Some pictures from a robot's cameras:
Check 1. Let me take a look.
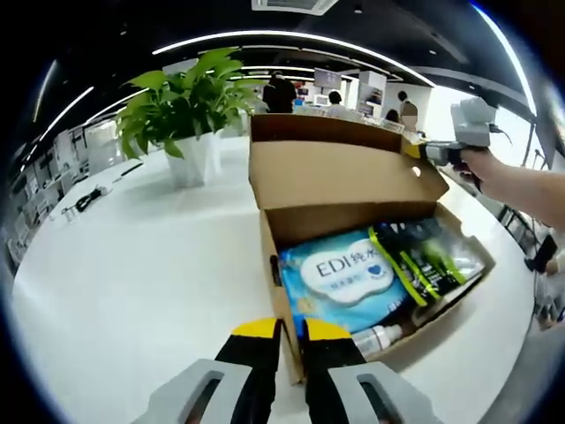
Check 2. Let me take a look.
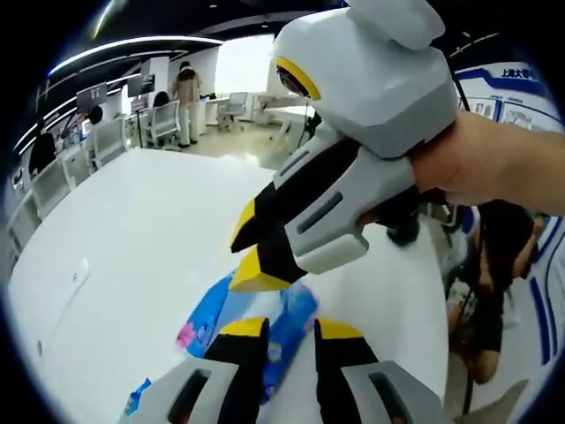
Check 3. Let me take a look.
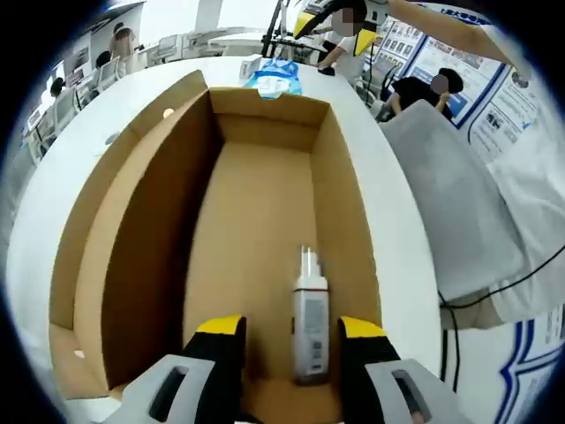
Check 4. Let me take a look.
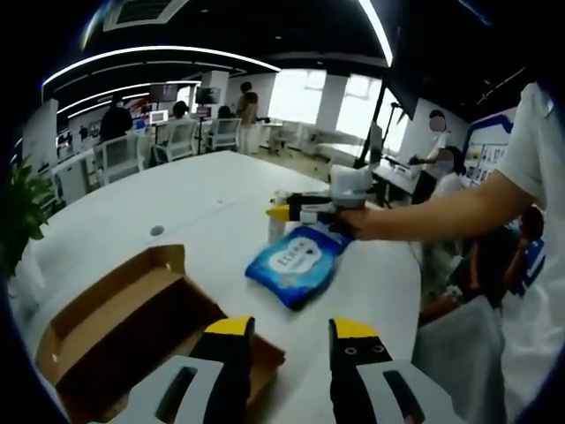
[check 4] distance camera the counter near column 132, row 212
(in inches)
Maybe 16.4 in.
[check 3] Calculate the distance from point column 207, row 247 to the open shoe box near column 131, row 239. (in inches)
The distance is about 3.3 in.
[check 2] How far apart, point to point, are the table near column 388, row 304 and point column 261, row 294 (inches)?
Approximately 7.1 in.
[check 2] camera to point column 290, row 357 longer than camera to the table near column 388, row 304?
No
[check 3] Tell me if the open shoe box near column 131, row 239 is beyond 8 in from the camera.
No
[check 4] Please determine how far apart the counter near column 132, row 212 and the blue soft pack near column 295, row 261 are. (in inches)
It's about 20.3 in.
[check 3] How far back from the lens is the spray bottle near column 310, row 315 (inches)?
5.3 in.
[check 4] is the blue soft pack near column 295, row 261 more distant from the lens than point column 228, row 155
No
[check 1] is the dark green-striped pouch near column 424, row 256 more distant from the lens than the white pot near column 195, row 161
No
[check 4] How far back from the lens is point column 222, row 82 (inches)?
Roughly 168.4 in from the viewpoint.
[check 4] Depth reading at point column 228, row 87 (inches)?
Depth: 183.5 in.
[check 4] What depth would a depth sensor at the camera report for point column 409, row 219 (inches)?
It's 11.6 in away.
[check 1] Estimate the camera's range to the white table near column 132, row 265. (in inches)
About 8.5 in from the camera.
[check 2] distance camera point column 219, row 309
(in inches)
It's about 5.5 in away.
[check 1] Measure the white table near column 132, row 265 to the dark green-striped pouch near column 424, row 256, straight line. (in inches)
Roughly 16.4 in in a straight line.
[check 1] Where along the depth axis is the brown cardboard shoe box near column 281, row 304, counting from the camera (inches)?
I'd estimate 4.4 in.
